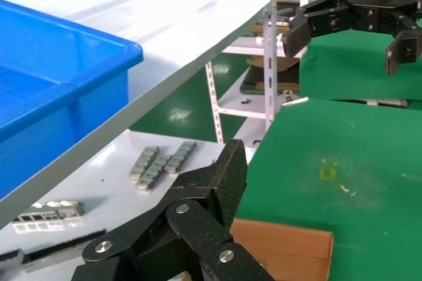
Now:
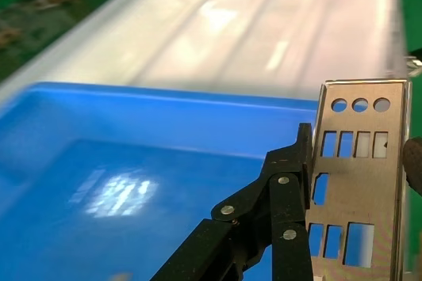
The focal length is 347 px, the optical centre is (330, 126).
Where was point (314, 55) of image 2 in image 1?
[160, 34]
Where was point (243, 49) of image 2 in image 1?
[99, 13]
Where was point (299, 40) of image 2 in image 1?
[156, 21]
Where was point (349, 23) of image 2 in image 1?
[208, 22]
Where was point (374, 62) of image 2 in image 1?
[204, 48]
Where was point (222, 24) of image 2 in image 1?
out of view
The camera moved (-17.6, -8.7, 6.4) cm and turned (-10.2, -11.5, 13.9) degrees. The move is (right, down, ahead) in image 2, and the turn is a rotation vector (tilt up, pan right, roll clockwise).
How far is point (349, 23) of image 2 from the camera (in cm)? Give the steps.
Match in image 1: (208, 22)
Lens distortion: small
With the camera's turn undone = (208, 22) rotated by (10.2, 11.5, -13.9) degrees = (248, -16)
Disparity in x = 248 - 349 = -101 px
Pixels from centre = 248 - 330 = -82 px
Depth = (focal length * move right - pixels from centre * move ahead) / disparity = (347 * (-17.6) - (-82) * 6.4) / (-101) = (-6107.2 - (-524.8)) / (-101) = -5582.4 / (-101) = 55.3 cm
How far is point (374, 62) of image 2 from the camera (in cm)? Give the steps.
Match in image 1: (204, 48)
Lens distortion: small
With the camera's turn undone = (204, 48) rotated by (10.2, 11.5, -13.9) degrees = (252, 11)
Disparity in x = 252 - 374 = -122 px
Pixels from centre = 252 - 330 = -78 px
Depth = (focal length * move right - pixels from centre * move ahead) / disparity = (347 * (-17.6) - (-78) * 6.4) / (-122) = (-6107.2 - (-499.2)) / (-122) = -5608 / (-122) = 46.0 cm
